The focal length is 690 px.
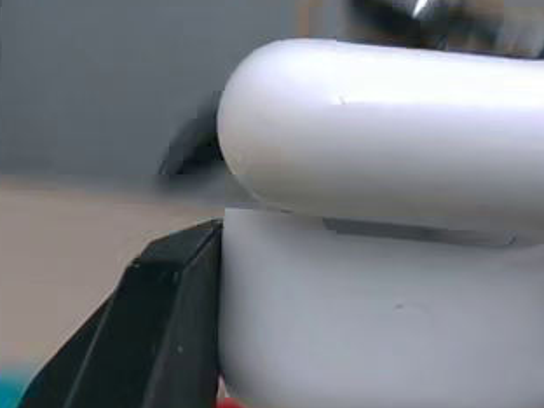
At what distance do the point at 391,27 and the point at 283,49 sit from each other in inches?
7.41

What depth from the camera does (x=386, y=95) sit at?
7.8 centimetres

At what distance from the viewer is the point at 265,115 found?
0.263 feet

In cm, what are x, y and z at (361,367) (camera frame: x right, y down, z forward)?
(1.1, 2.1, 8.7)

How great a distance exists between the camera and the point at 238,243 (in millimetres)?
92

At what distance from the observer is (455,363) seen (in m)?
0.085

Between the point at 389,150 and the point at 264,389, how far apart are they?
35mm

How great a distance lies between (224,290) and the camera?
0.313 ft

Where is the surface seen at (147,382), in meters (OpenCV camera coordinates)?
(-0.011, 0.017, 0.065)

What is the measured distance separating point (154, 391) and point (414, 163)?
37mm

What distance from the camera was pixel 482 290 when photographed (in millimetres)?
86

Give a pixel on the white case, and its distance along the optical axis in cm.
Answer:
(410, 246), 8.8 cm

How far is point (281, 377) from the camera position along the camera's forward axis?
8.9 cm

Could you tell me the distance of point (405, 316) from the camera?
8.7 centimetres
